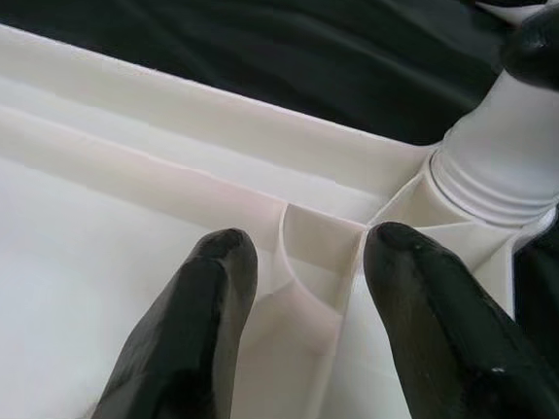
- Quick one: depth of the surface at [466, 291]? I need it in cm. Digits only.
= 6.6
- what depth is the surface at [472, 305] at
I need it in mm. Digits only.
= 63
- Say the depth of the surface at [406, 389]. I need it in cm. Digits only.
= 7.8
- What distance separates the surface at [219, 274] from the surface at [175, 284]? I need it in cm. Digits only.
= 0.8
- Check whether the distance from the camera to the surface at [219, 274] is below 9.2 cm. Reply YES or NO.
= YES.
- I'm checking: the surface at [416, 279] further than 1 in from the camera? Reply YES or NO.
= YES.
